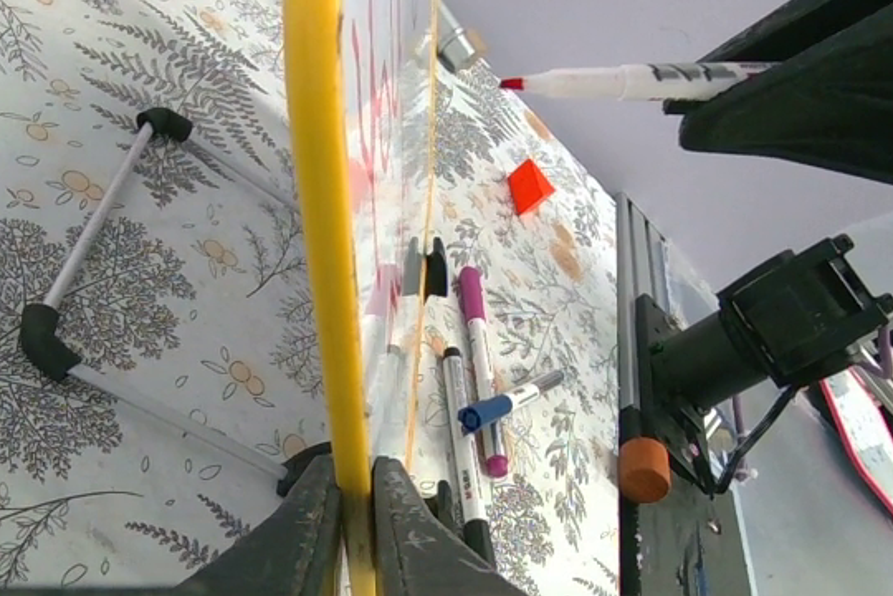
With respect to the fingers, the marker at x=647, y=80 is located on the right.
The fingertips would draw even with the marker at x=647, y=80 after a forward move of 5 inches.
